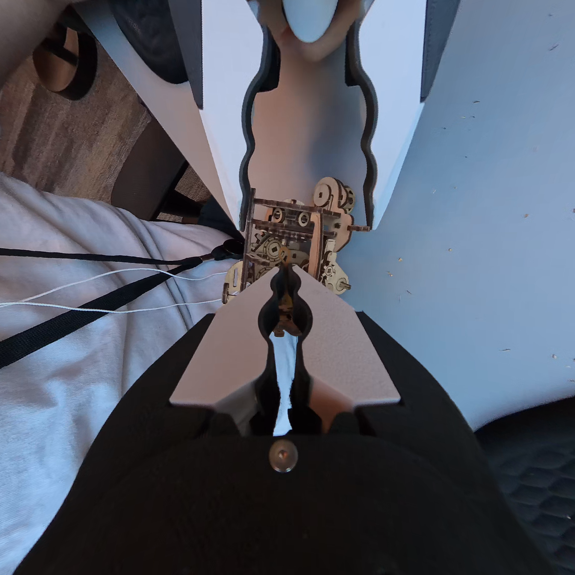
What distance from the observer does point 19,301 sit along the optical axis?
0.570 feet

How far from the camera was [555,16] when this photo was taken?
0.131m

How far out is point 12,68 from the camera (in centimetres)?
23.2

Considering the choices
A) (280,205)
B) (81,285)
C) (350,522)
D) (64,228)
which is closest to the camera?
(350,522)

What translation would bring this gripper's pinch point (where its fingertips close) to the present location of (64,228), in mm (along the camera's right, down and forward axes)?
(-214, -44, 80)

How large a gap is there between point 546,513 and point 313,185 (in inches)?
10.92

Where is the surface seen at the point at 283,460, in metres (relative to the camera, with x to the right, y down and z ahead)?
(-0.001, 0.038, 0.053)

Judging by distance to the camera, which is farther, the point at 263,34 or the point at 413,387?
the point at 263,34

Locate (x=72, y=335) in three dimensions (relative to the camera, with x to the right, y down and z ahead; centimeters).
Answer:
(-16.6, 3.7, 18.7)

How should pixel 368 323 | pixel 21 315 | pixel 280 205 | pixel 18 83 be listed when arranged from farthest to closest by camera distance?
pixel 18 83 → pixel 21 315 → pixel 280 205 → pixel 368 323

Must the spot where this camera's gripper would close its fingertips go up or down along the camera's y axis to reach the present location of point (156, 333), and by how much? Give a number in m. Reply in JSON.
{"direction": "down", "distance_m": 0.056}

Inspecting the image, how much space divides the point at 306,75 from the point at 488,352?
24.4cm

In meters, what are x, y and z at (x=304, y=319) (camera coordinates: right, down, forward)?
(0.007, 0.013, 0.098)

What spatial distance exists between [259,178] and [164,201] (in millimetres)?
263

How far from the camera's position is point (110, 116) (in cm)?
120.5

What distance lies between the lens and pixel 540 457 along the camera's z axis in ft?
0.504

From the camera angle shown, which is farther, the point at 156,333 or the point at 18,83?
the point at 18,83

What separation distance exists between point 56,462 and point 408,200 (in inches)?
11.28

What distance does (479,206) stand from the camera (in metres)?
0.158

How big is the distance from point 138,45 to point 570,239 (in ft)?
1.192

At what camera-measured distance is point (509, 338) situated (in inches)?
6.49

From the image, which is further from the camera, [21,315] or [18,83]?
[18,83]

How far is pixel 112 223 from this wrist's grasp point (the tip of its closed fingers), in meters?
0.228

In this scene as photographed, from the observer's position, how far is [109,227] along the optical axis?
0.261 meters

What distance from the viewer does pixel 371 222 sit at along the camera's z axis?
0.145 m

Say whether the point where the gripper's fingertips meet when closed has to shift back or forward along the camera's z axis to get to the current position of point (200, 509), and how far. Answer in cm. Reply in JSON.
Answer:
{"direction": "back", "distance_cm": 11.0}

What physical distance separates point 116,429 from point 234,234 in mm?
339
